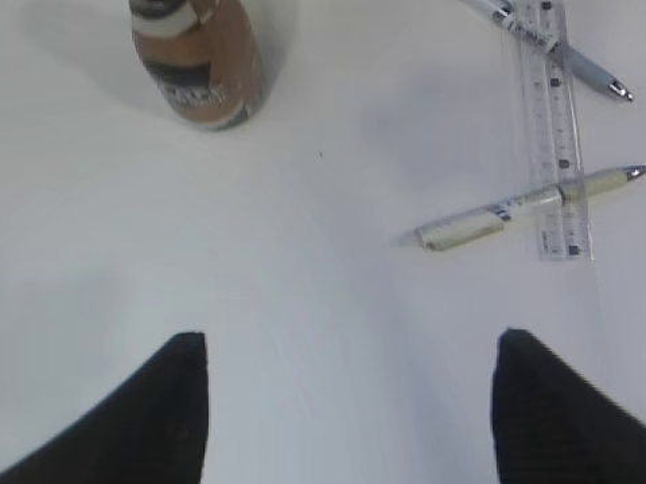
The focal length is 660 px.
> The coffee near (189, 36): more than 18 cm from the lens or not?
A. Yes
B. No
A
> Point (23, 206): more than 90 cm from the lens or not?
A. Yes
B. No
B
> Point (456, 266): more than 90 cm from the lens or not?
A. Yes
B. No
B
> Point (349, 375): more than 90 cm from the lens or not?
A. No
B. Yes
A
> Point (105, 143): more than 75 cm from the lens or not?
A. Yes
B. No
B
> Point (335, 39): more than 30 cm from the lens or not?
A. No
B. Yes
B
